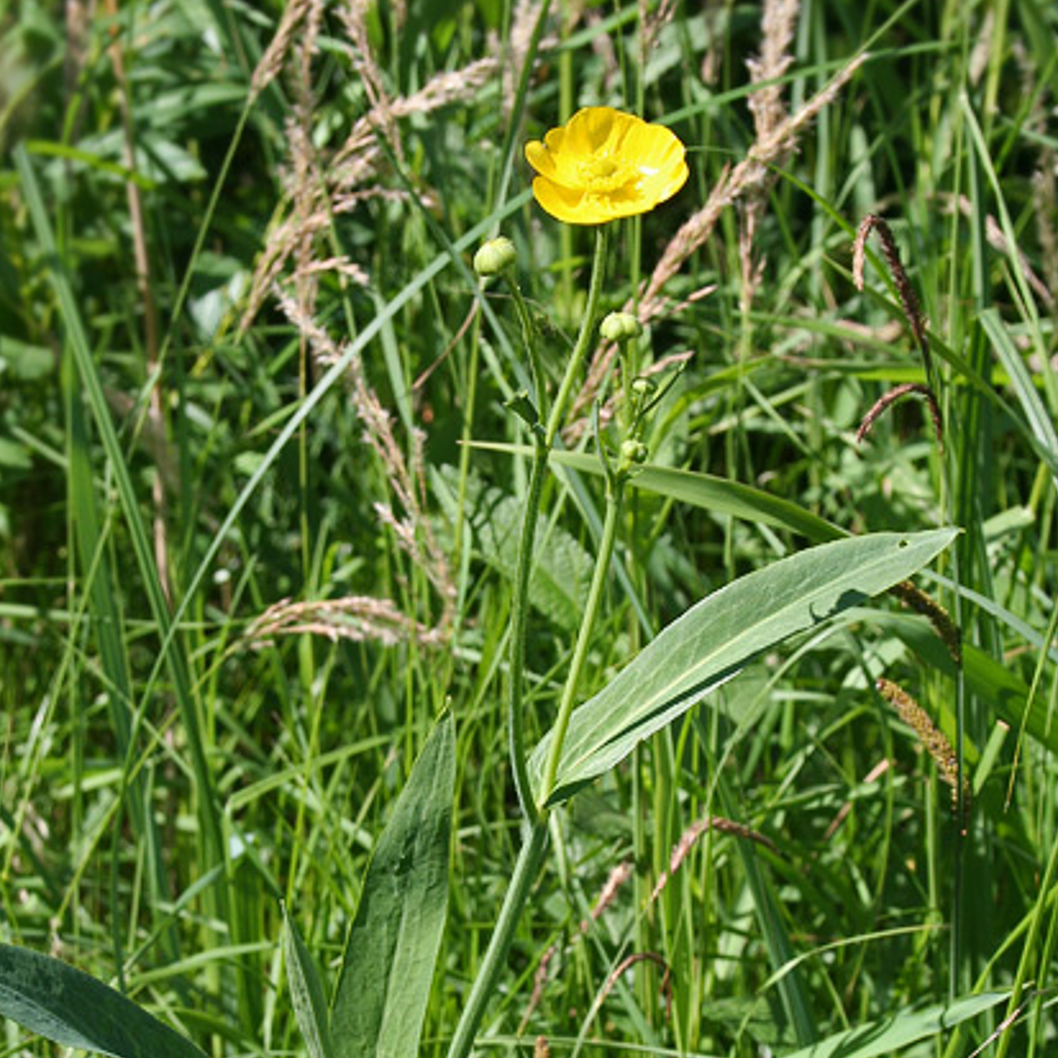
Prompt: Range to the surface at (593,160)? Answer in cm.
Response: Roughly 53.9 cm from the viewpoint.

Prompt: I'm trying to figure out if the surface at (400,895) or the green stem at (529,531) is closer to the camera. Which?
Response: Going with the green stem at (529,531).

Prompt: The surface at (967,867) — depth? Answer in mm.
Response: 793 mm, roughly.

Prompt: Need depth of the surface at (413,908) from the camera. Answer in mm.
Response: It's roughly 599 mm from the lens.

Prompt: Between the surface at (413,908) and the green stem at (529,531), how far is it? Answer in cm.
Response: Looks like 11.9 cm.

